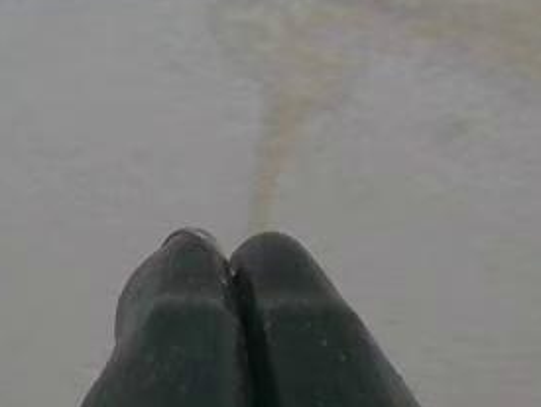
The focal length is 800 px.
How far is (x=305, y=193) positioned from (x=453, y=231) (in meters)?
0.06

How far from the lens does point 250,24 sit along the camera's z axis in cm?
28.9

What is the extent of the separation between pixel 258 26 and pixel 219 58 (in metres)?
0.02

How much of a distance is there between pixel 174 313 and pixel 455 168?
22.8 cm

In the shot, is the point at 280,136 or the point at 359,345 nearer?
the point at 359,345

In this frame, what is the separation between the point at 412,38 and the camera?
0.28 m

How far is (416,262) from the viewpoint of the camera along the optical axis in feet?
1.00

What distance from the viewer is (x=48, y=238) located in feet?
1.16

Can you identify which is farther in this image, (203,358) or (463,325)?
(463,325)

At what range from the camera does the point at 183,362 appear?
0.222 feet

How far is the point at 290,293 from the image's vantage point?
0.260ft

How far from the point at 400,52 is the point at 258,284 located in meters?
0.21

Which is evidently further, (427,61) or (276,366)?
(427,61)

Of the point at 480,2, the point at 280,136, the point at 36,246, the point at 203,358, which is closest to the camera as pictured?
the point at 203,358

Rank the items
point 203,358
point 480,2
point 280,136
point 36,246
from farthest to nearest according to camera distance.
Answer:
point 36,246 > point 280,136 > point 480,2 > point 203,358

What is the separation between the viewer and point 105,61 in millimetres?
311

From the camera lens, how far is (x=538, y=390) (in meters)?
0.31

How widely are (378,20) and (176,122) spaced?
3.40 inches

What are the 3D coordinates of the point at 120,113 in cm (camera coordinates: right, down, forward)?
(-6.1, -3.6, 31.8)

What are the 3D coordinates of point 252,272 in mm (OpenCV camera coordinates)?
(-2, 7, 85)

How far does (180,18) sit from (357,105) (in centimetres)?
7.2

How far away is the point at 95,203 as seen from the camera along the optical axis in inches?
13.32

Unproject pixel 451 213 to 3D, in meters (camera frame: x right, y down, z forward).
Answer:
(0.063, 0.004, 0.295)
